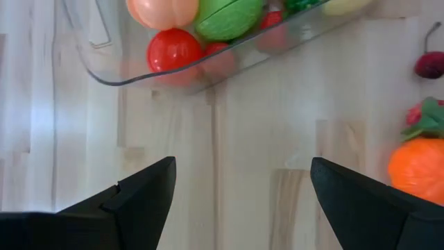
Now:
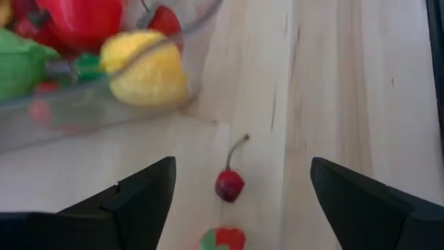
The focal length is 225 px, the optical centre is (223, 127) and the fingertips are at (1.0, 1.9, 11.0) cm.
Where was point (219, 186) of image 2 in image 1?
[426, 66]
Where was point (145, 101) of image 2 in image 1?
[346, 8]
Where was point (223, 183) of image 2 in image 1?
[430, 63]
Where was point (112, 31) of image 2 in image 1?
out of view
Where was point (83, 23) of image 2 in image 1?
out of view
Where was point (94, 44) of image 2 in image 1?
out of view
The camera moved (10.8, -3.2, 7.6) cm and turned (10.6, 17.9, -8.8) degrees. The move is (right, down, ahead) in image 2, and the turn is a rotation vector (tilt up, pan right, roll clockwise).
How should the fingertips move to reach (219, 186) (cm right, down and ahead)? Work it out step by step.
Match in image 1: (426, 66)
Lens distortion: small
Without the rotation = (426, 66) rotated by (-10.6, -17.9, 8.8) degrees = (324, 137)
Parallax in x = 324 - 219 = 105 px
Pixels from centre = 324 - 223 = 101 px
Depth = (focal length * move right - pixels from centre * move ahead) / parallax = (225 * 10.8 - 101 * 7.6) / 105 = (2430 - 767.6) / 105 = 1662.4 / 105 = 15.8 cm
Right of the camera = (x - centre x) * depth / focal length = (219 - 223) * 15.8 / 225 = -0.3 cm
Down from the camera = (y - centre y) * depth / focal length = (186 - 127) * 15.8 / 225 = 4.1 cm
From the fingertips = (right, down, depth) - fingertips = (-0.3, 4.1, 15.8) - (1.0, 1.9, 11.0) = (-1.3, 2.2, 4.8) cm
Would the fingertips close on that exact spot? no
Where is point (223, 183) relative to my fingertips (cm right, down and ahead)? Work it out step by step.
Match in image 1: (430, 63)
Lens distortion: small
Without the rotation = (430, 63) rotated by (-10.6, -17.9, 8.8) degrees = (327, 135)
Parallax in x = 327 - 223 = 104 px
Pixels from centre = 327 - 223 = 104 px
Depth = (focal length * move right - pixels from centre * move ahead) / parallax = (225 * 10.8 - 104 * 7.6) / 104 = (2430 - 790.4) / 104 = 1639.6 / 104 = 15.8 cm
Right of the camera = (x - centre x) * depth / focal length = (223 - 223) * 15.8 / 225 = 0.0 cm
Down from the camera = (y - centre y) * depth / focal length = (183 - 127) * 15.8 / 225 = 3.9 cm
From the fingertips = (right, down, depth) - fingertips = (0.0, 3.9, 15.8) - (1.0, 1.9, 11.0) = (-1.0, 2.0, 4.8) cm
Would the fingertips close on that exact spot? no
